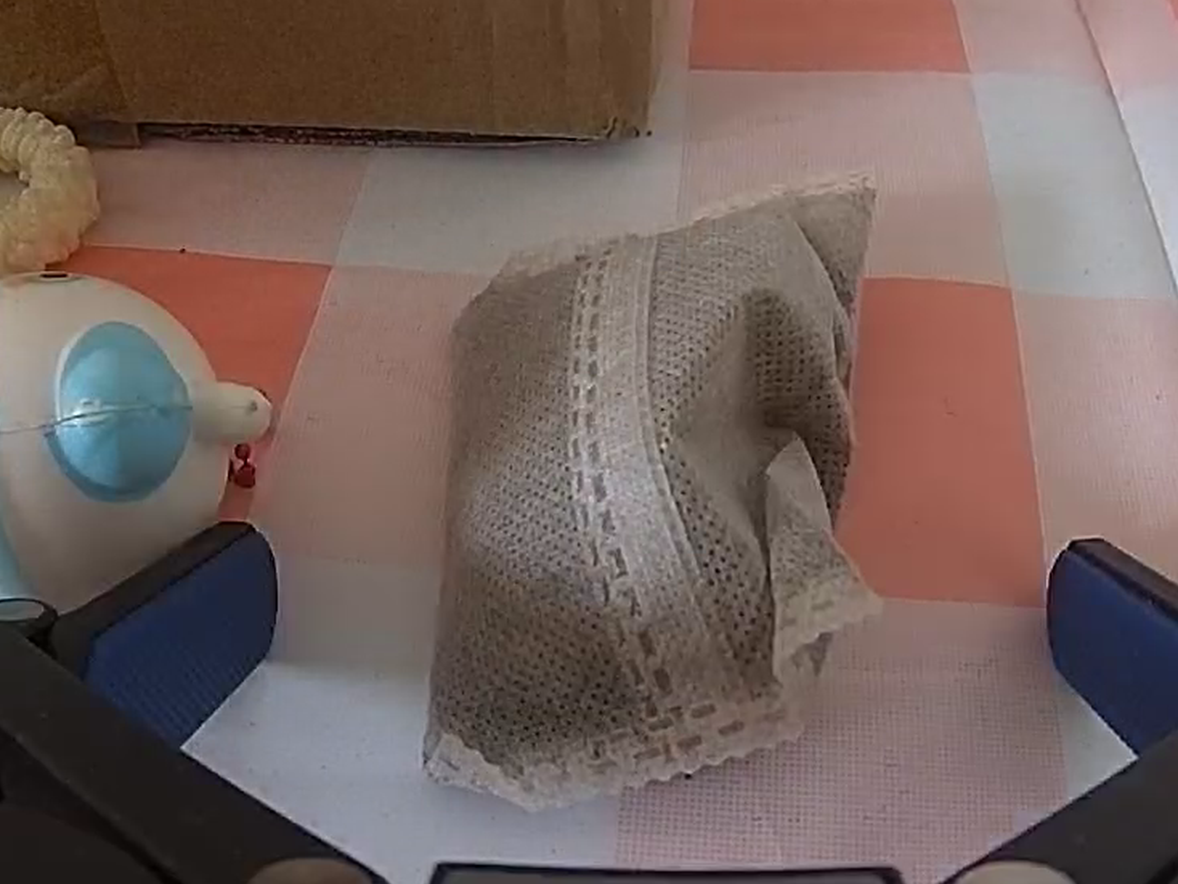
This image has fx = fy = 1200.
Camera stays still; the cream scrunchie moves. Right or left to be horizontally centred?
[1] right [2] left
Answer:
1
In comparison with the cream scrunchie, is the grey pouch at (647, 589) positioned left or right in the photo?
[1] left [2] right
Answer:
2
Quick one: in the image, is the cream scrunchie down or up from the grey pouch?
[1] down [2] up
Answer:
2
